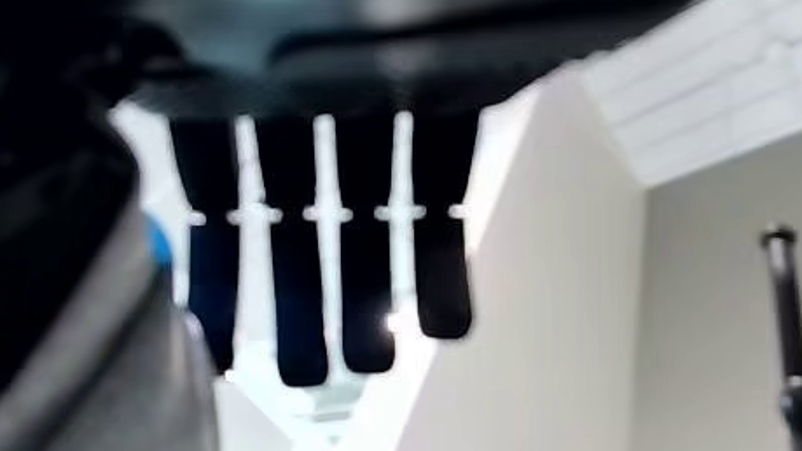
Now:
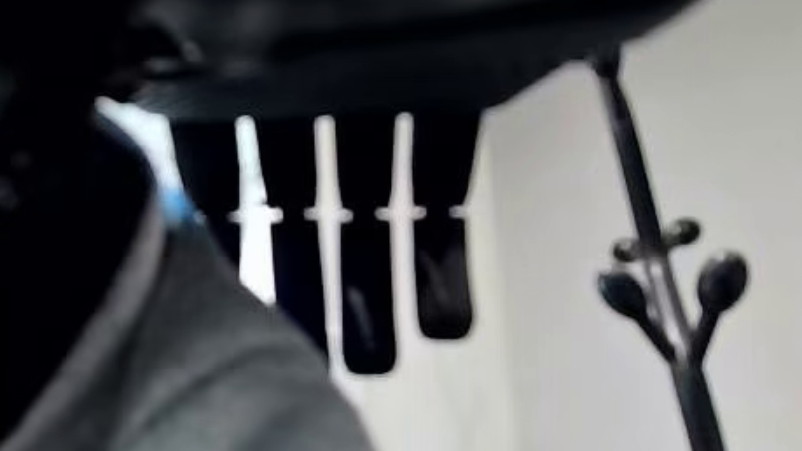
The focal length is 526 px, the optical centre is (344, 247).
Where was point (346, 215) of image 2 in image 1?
moved
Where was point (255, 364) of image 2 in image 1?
moved
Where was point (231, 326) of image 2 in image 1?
moved
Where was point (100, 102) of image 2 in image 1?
on the gripper
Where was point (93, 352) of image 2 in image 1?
moved
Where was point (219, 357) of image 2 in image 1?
moved
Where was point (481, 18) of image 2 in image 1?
on the gripper
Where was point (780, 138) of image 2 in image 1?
out of view
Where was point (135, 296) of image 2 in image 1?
moved
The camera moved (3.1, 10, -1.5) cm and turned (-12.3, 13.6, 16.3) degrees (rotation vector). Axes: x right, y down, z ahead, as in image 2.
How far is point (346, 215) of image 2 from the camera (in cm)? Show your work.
In image 1: it moved, so can't triangulate
Depth by eye: about 11.5 cm
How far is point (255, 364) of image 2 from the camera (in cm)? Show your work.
In image 1: it moved, so can't triangulate
Depth by eye: about 8.7 cm
